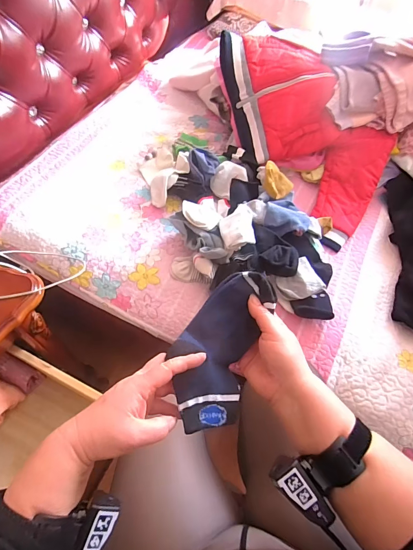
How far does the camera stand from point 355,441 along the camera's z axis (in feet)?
1.095

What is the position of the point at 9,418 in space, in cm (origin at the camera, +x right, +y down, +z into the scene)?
(-37.6, 27.4, 61.6)

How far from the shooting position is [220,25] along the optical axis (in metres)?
1.089

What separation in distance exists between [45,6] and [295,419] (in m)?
0.926

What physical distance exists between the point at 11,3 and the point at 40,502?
2.848ft

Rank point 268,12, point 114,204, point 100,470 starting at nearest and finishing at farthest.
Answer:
point 100,470 → point 114,204 → point 268,12

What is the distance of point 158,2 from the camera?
1.012 metres

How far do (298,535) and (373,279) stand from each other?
1.576ft

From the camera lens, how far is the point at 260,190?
0.734 m

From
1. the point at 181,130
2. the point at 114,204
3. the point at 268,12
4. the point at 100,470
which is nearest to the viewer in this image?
the point at 100,470

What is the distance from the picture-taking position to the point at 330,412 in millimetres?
340

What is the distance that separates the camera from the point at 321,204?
0.769 meters

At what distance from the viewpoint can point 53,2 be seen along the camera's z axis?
0.706m

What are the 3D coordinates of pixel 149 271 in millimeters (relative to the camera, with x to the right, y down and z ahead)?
(-117, -8, 666)

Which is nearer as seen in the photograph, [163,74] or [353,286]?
[353,286]

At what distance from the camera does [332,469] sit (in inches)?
12.85

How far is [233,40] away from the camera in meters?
0.755

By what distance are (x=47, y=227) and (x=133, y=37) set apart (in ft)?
2.201

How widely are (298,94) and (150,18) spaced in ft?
1.938

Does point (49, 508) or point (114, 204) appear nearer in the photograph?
point (49, 508)

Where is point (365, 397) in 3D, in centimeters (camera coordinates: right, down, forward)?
(28.1, 21.7, 57.2)

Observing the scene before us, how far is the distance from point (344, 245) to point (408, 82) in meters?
0.374

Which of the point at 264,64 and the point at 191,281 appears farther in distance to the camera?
the point at 264,64
